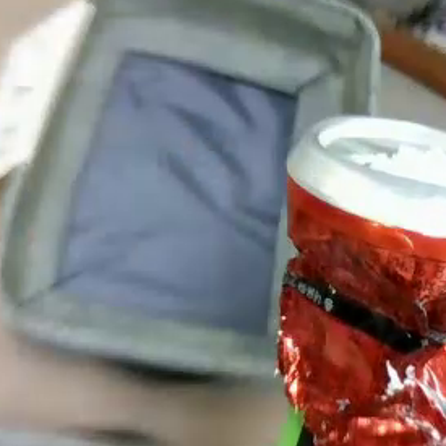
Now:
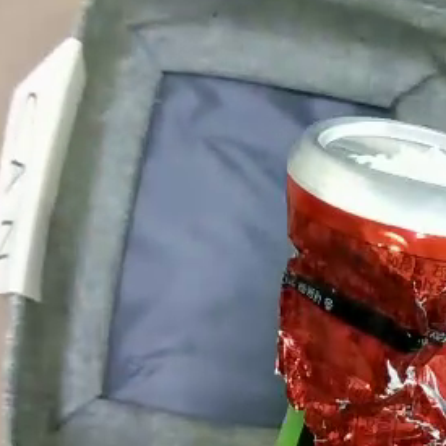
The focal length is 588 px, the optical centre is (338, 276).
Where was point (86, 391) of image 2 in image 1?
[44, 280]
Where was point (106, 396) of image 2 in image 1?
[58, 286]
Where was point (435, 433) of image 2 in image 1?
moved
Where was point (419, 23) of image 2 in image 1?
[321, 28]
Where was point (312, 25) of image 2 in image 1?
[242, 25]
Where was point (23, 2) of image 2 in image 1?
out of view
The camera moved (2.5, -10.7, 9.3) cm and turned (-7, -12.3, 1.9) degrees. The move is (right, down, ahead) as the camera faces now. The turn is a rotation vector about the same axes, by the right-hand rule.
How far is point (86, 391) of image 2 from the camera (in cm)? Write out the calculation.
Same point in image 1: (44, 280)
Lens distortion: too large to triangulate
Depth by eye: about 31.4 cm
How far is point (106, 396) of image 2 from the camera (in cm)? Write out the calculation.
Same point in image 1: (58, 286)
Lens distortion: too large to triangulate
Depth by eye: about 32.5 cm
